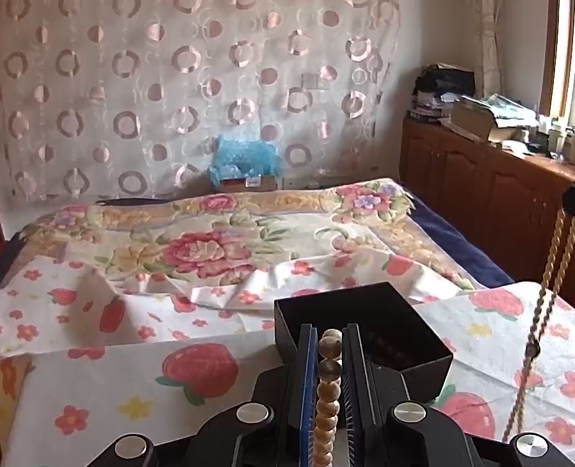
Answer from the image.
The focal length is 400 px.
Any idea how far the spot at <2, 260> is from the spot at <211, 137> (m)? 1.36 metres
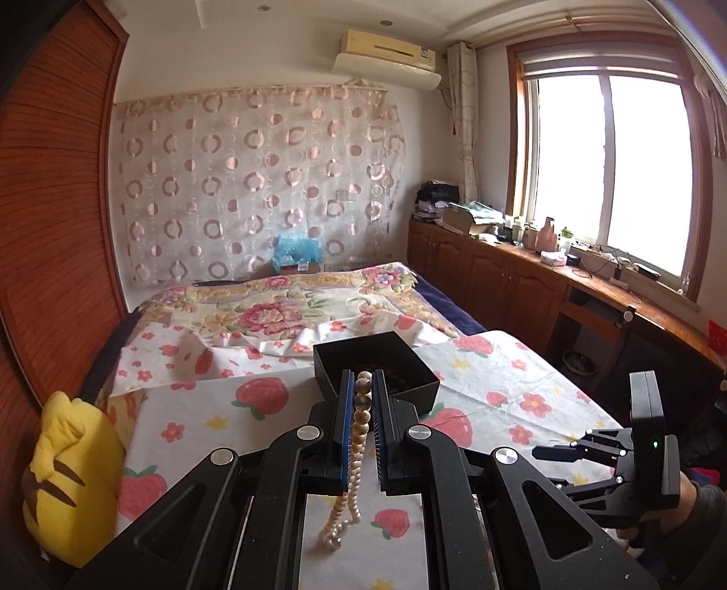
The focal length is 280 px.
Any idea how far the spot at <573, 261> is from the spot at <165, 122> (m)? 2.86 metres
